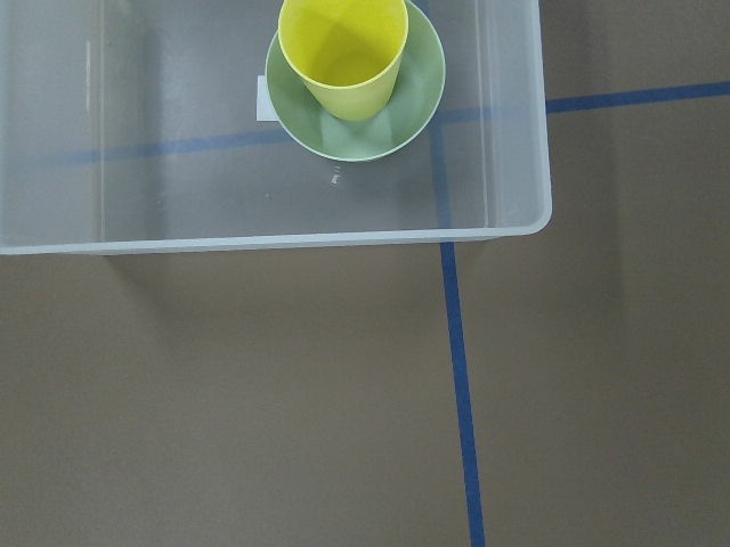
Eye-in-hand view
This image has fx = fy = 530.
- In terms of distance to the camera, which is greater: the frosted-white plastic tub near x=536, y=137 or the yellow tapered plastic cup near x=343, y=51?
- Farther: the yellow tapered plastic cup
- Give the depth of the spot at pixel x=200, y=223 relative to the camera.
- Depth: 15.7in.
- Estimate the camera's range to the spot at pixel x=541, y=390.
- Close to 15.0in.
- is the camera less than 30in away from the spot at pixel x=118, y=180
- Yes.
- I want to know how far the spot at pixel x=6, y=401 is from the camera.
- About 15.7in from the camera.
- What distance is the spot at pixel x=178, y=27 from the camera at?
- 16.1in.
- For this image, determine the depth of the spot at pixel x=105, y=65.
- Estimated at 16.1in.
